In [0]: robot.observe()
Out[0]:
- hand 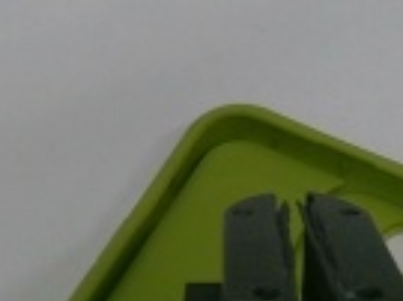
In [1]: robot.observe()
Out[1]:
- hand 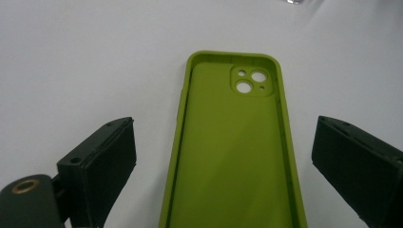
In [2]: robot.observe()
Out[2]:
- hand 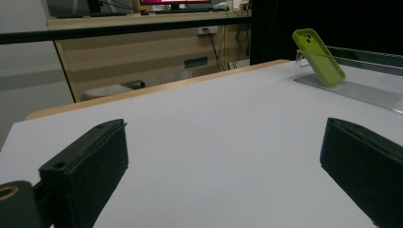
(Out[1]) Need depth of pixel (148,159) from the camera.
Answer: Around 13.7 cm.
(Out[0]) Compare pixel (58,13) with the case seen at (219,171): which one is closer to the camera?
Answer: The case seen at (219,171).
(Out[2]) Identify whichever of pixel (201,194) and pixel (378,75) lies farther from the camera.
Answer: Pixel (378,75).
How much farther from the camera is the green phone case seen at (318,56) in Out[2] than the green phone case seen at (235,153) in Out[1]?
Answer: 30.0 cm.
